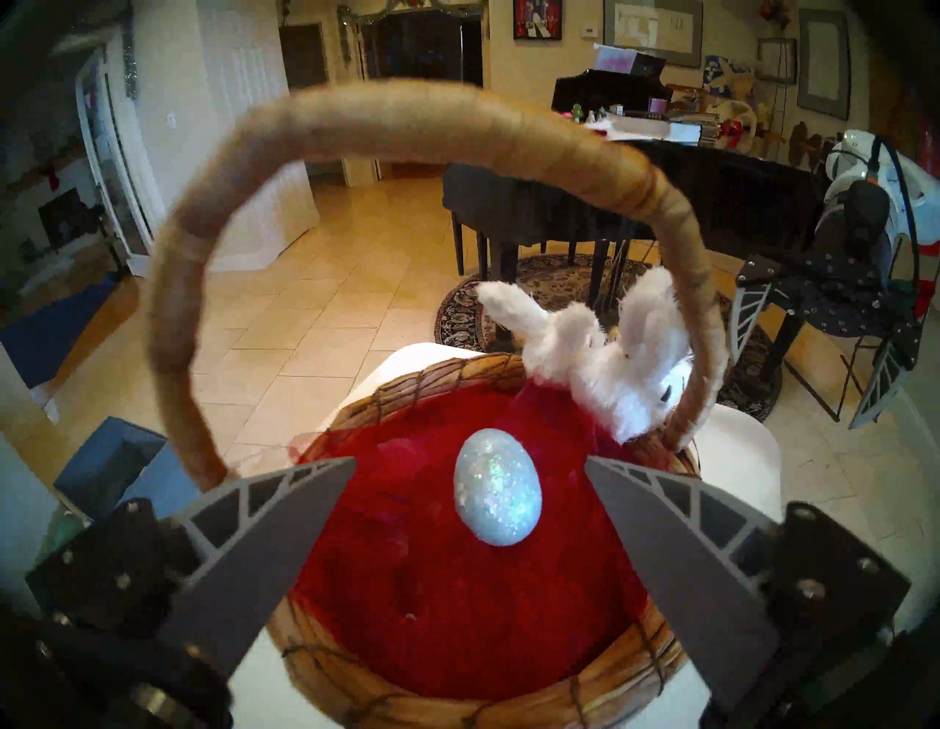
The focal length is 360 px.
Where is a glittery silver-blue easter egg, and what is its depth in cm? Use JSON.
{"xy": [497, 489], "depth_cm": 15.3}
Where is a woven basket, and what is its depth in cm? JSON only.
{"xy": [628, 674], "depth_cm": 11.2}
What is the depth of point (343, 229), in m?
3.140
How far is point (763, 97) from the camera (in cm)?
196.5
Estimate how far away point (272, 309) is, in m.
2.140
